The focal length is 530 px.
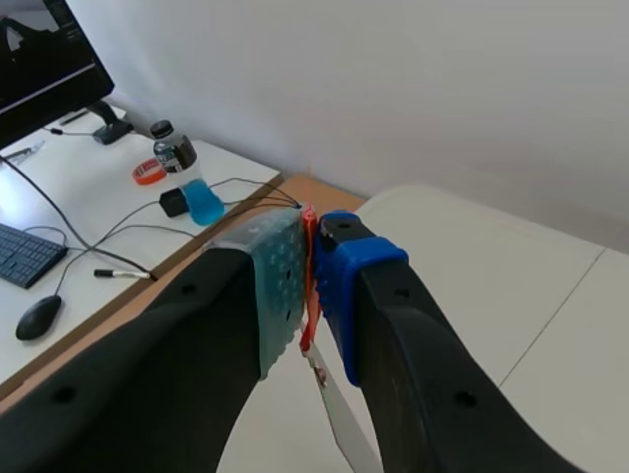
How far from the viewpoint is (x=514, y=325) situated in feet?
1.528

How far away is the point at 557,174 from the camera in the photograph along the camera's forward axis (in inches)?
25.70

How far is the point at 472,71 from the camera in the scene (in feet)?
2.139

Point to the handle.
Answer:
[310, 290]

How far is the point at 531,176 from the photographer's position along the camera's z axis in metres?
0.686

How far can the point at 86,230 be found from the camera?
1227 mm

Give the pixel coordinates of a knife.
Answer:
(344, 423)

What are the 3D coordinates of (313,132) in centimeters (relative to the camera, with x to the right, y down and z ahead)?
(-0.2, -19.9, 101.7)

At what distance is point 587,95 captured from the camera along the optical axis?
0.556 metres

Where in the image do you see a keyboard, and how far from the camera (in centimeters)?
(6, 252), 124.1 centimeters

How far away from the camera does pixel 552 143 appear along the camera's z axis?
63.0 centimetres

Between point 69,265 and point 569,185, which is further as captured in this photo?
point 69,265

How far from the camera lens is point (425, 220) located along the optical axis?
59.8cm

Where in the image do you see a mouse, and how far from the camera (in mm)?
(37,318), 1006 mm

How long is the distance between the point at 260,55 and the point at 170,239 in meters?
0.407

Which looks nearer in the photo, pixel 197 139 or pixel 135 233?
pixel 135 233

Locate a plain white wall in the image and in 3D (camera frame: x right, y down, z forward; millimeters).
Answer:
[531,46], at (244, -213, 569)

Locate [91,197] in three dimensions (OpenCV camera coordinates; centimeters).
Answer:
(-53.8, -9.5, 133.3)

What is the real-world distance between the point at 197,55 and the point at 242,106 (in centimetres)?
15.1

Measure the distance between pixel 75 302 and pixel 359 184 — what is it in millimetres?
577

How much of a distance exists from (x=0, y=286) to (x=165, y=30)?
25.54 inches

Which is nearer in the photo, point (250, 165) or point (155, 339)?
point (155, 339)
